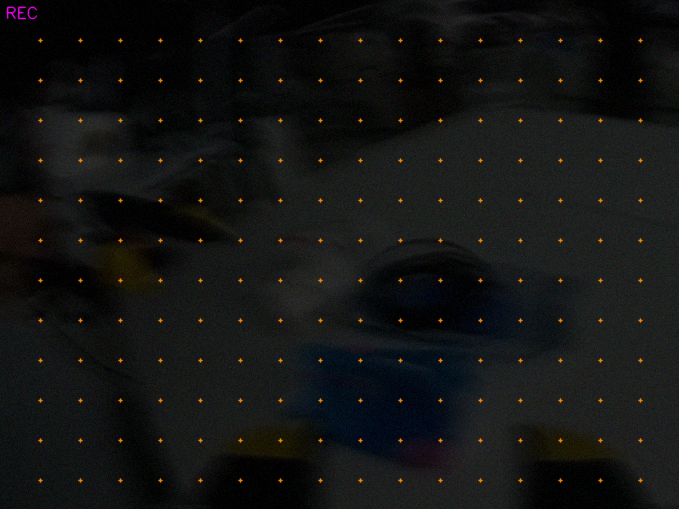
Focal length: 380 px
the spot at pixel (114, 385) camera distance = 40 centimeters.
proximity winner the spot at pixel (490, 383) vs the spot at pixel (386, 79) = The spot at pixel (490, 383).
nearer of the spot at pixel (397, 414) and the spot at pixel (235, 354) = The spot at pixel (397, 414).
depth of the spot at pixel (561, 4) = 374 centimeters.
